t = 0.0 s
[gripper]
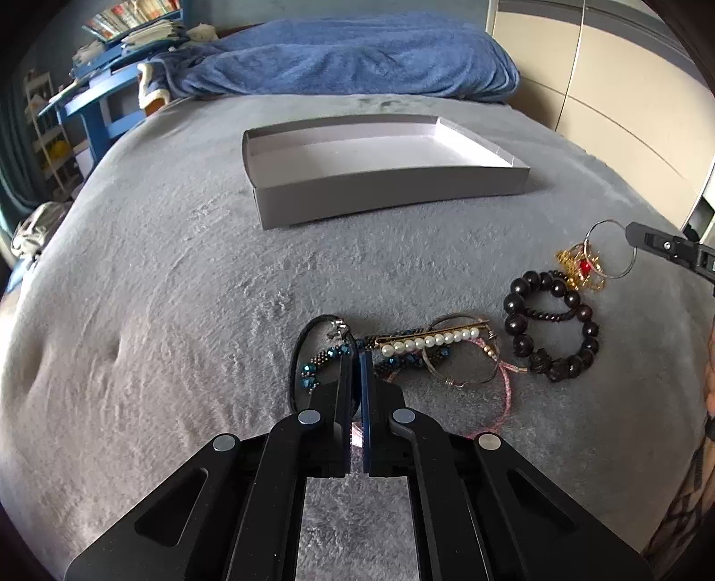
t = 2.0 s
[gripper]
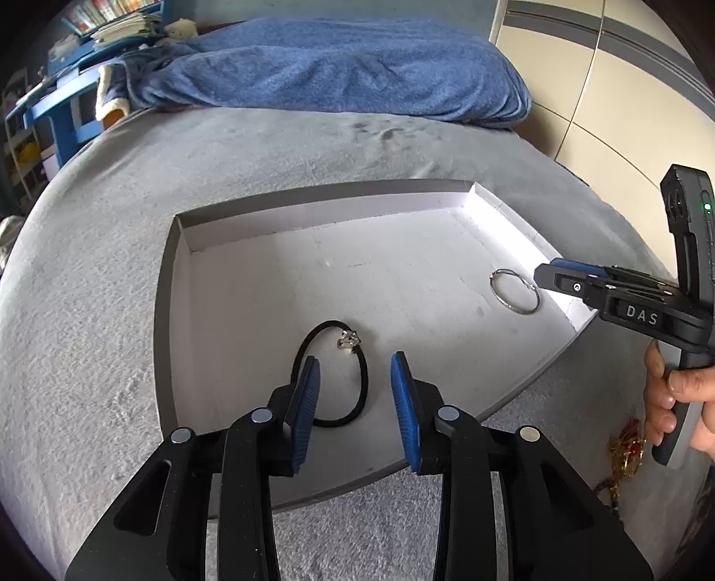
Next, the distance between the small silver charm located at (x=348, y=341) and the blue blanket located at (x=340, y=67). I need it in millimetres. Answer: 767 mm
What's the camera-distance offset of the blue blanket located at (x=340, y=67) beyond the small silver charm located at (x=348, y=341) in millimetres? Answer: 408 mm
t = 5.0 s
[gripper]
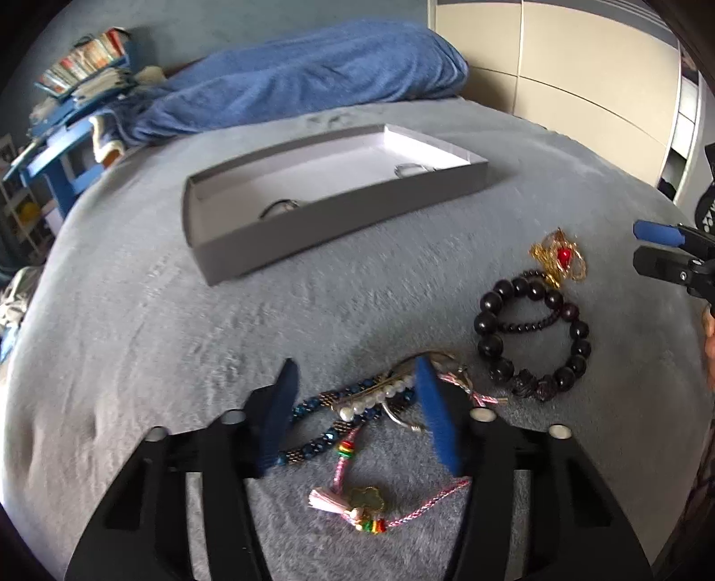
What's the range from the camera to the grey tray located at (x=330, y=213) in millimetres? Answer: 191 mm
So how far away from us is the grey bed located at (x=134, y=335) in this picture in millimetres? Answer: 154 mm
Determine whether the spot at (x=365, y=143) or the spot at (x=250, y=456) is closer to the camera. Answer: the spot at (x=250, y=456)
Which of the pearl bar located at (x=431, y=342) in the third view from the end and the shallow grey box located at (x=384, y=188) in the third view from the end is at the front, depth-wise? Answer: the pearl bar
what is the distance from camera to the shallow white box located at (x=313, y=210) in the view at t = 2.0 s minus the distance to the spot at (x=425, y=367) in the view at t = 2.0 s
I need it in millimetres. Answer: 59 mm
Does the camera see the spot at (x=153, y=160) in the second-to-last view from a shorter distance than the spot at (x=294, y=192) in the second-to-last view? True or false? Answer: false
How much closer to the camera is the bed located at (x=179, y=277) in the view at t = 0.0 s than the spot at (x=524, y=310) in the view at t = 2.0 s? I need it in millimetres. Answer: 25 mm
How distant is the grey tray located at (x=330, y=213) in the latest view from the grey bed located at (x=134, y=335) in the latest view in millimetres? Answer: 175 mm
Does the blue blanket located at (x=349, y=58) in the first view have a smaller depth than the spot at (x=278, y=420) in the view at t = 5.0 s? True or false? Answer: false
